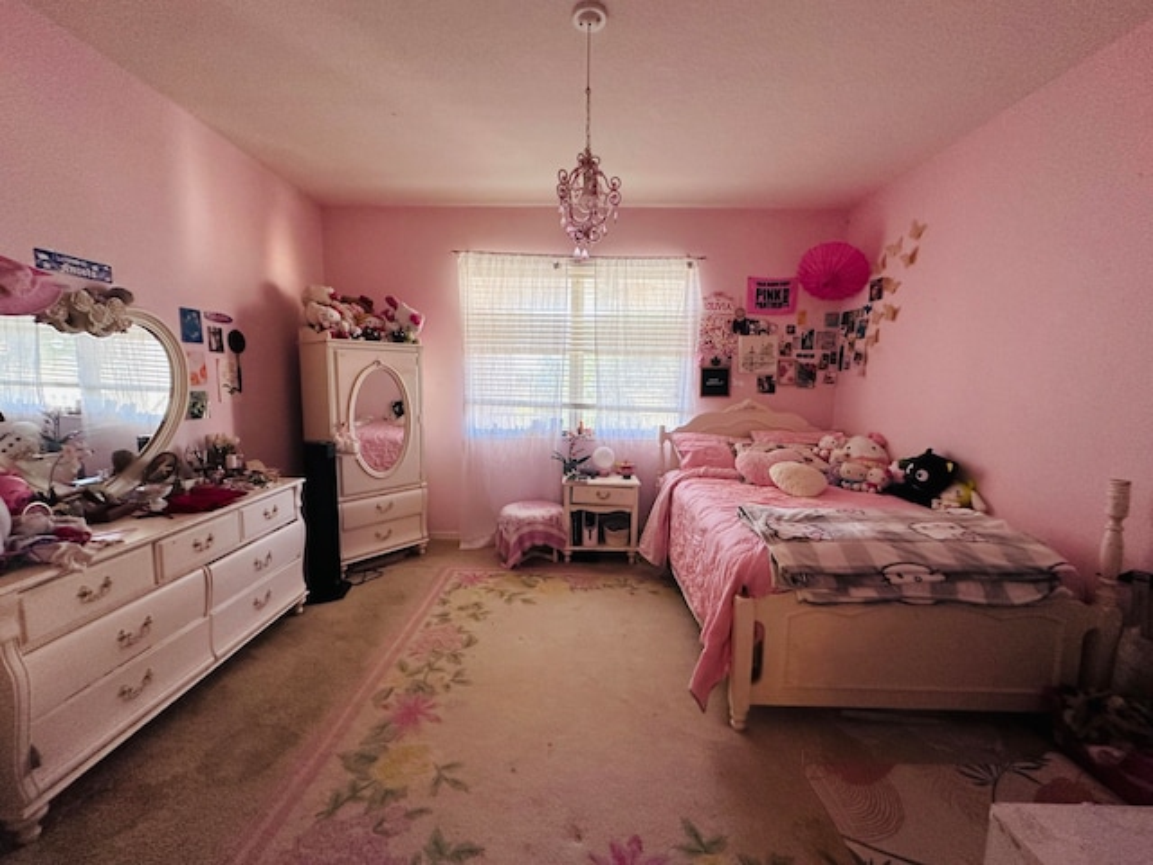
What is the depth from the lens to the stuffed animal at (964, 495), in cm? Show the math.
Opposite edges: (933, 501), (987, 507)
Real span across the view ≈ 26.7 cm
Apparent span = √((987 − 933)² + (507 − 501)²) = 54 px
Focal length ≈ 490 px
Distance from the camera = focal length × real span / apparent span = 490 × 26.7 / 54 = 242.3 cm
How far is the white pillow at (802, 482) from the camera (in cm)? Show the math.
Opposite edges: (769, 473), (829, 484)
Real span across the view ≈ 34.5 cm
Apparent span = √((829 − 769)² + (484 − 473)²) = 61 px
Distance from the camera = focal length × real span / apparent span = 490 × 34.5 / 61 = 277.1 cm
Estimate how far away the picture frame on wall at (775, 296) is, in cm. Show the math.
Opposite edges: (746, 296), (797, 296)
Real span across the view ≈ 37.8 cm
Apparent span = 797 − 746 = 51 px
Distance from the camera = focal length × real span / apparent span = 490 × 37.8 / 51 = 363.2 cm
